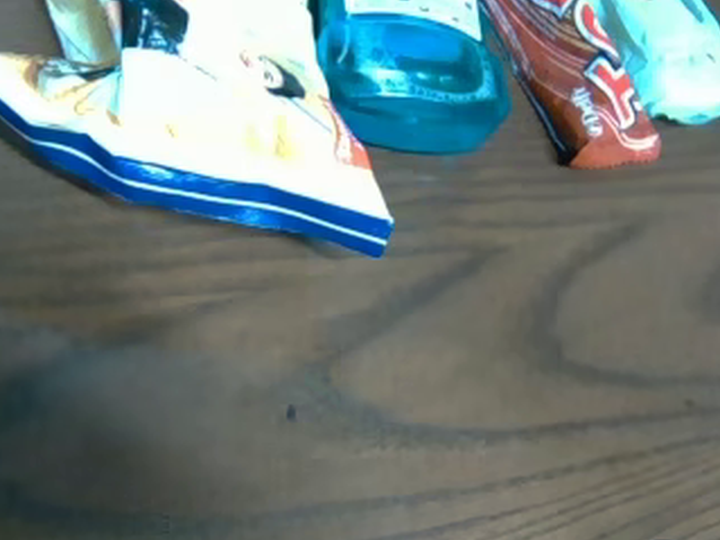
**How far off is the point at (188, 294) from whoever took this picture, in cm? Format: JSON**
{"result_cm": 24}

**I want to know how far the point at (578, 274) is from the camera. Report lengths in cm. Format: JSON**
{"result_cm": 31}

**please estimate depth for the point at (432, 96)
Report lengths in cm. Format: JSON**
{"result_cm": 28}

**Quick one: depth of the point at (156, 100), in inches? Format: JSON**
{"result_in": 8}

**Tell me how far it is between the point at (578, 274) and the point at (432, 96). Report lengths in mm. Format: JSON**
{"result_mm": 96}

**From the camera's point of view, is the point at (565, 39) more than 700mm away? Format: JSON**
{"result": false}

